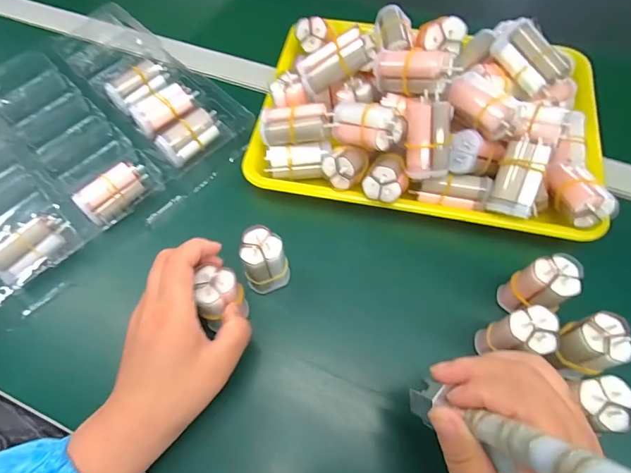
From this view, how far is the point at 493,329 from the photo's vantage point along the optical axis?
317 millimetres

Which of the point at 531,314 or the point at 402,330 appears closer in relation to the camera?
the point at 531,314

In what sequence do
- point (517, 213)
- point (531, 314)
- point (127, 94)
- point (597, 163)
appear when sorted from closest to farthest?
point (531, 314) < point (517, 213) < point (597, 163) < point (127, 94)

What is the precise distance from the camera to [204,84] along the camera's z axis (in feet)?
1.566

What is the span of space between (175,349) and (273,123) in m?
0.233

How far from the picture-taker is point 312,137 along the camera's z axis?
0.387 meters

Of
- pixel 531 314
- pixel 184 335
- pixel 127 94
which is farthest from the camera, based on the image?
pixel 127 94

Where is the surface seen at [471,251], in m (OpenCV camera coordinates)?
(0.153, 0.015, 0.410)

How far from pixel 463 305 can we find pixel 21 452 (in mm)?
385

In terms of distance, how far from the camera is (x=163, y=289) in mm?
270

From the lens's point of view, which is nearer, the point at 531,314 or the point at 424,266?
the point at 531,314

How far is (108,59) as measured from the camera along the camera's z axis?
516 mm

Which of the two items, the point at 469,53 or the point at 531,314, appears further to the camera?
the point at 469,53

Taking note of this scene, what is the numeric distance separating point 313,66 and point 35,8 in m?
0.632

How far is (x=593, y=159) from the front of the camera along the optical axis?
39.8cm

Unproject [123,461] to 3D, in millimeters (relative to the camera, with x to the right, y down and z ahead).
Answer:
(-122, 143, 242)

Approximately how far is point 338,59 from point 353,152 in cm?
8.4

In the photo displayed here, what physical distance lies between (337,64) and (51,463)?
0.383m

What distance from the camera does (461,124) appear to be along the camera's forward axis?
393 mm

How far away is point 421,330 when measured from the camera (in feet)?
1.375

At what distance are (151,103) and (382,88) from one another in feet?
0.792

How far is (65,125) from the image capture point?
470mm

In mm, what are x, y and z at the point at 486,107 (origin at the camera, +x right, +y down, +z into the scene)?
(141, -106, 351)
